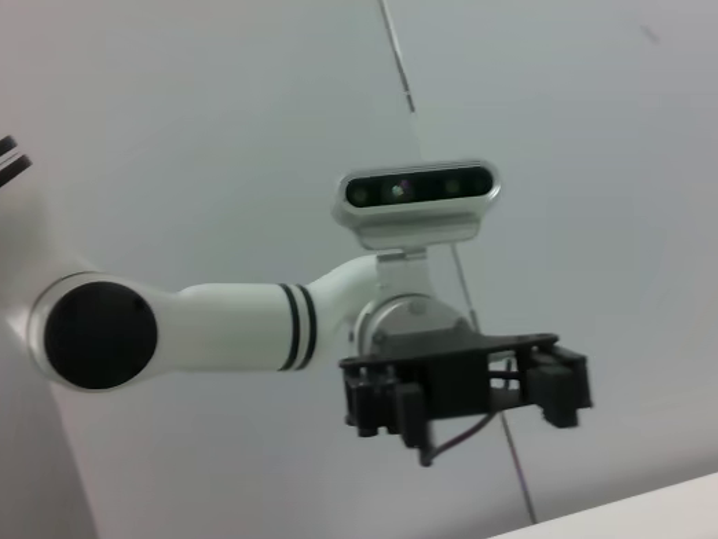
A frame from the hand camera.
Need depth of pixel x=300, y=238 from the camera. [inches]
=> 30.0 inches, roughly.
Give me the direct distance from pixel x=352, y=18 to pixel x=380, y=18. [inches]
=> They're about 1.0 inches apart.
How far apart, point to point, are pixel x=230, y=255 and pixel x=314, y=242 (inches)?
=> The distance is about 3.0 inches.
